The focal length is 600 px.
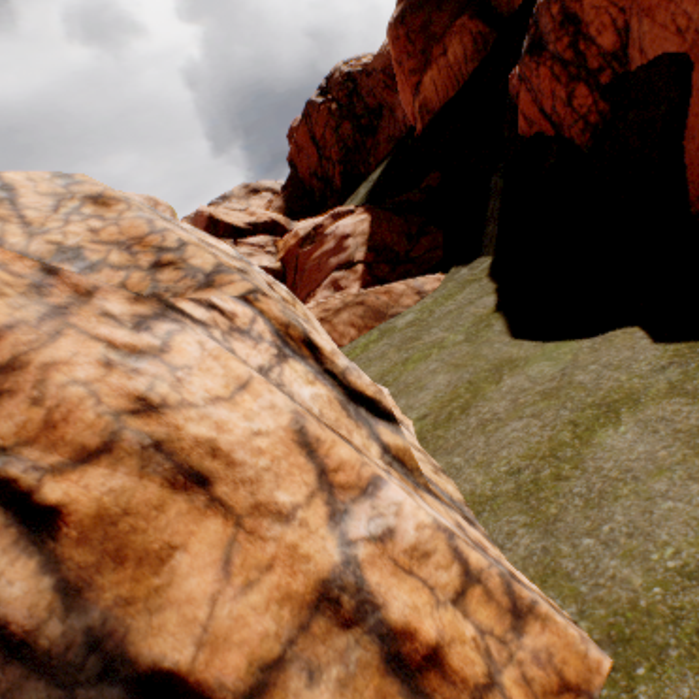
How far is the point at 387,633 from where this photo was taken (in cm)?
474

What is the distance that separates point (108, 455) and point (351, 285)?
61.8 feet

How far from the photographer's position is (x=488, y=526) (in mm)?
7864

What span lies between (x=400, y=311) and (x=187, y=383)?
538 inches

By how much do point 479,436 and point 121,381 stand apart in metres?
6.47

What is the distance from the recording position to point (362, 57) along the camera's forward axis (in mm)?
51354

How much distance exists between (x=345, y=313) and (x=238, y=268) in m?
10.6

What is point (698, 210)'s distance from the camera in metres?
12.3

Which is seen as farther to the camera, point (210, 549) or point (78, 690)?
point (210, 549)

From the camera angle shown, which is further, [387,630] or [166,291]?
[166,291]

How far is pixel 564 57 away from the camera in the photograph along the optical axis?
1561cm

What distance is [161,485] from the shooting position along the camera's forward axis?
465 cm

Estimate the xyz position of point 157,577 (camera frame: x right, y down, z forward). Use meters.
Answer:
(-1.28, 1.52, 4.25)

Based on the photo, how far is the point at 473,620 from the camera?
531 cm

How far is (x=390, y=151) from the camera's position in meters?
42.6

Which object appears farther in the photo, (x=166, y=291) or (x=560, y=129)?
(x=560, y=129)

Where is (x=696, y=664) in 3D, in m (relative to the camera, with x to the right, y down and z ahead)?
(2.97, 2.67, 5.09)

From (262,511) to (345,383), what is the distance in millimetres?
2850

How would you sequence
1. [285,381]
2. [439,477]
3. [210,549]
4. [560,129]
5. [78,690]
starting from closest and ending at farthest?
[78,690], [210,549], [285,381], [439,477], [560,129]

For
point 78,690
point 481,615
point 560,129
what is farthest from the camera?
point 560,129

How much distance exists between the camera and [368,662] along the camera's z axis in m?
4.56

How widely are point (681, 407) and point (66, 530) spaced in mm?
7687

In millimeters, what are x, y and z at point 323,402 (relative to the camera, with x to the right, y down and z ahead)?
(-274, 580, 6936)
